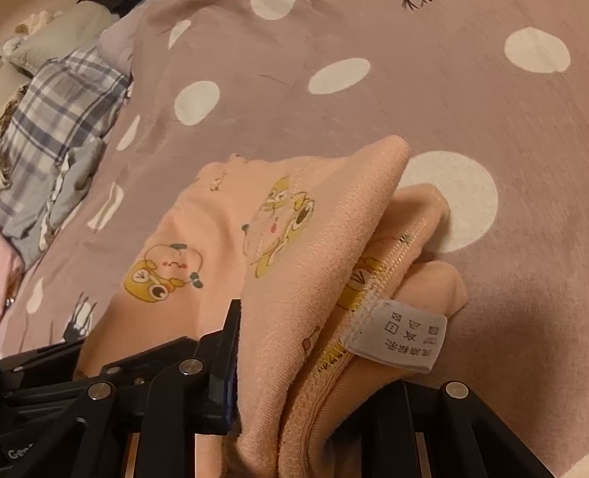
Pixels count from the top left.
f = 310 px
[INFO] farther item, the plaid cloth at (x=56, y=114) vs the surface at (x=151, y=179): plaid cloth at (x=56, y=114)
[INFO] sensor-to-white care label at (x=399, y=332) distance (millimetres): 76
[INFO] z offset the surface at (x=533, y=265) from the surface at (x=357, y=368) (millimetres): 41
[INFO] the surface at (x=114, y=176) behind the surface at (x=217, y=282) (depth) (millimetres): 250
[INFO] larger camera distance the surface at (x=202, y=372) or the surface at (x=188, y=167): surface at (x=188, y=167)
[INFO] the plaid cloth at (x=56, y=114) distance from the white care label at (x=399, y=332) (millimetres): 864
